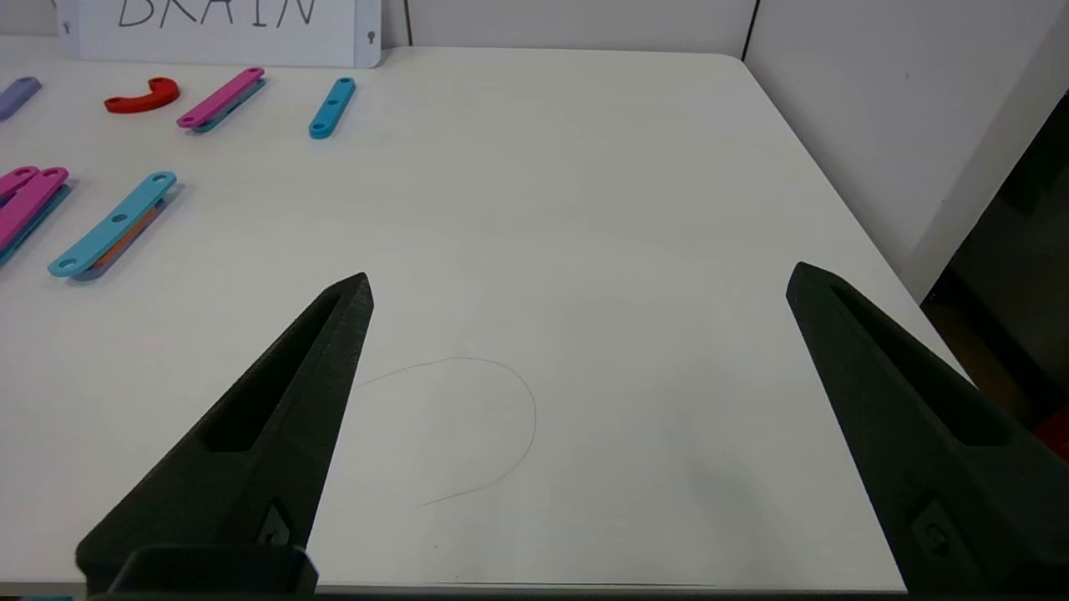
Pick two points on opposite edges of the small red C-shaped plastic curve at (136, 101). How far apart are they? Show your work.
Actual span ~ 6.2 cm
Edges: (112, 112), (176, 84)
Span in the image = sqrt((176 - 112)**2 + (112 - 84)**2) = 70 px
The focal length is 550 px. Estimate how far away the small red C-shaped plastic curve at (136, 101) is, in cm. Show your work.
Depth = focal length * actual span / span in the image = 550 * 6.2 / 70 = 48.7 cm
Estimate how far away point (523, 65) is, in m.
0.598
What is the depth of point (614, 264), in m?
0.348
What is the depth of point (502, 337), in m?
0.300
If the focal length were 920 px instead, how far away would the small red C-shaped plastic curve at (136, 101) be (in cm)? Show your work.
Depth = focal length * actual span / span in the image = 920 * 6.2 / 70 = 81.5 cm
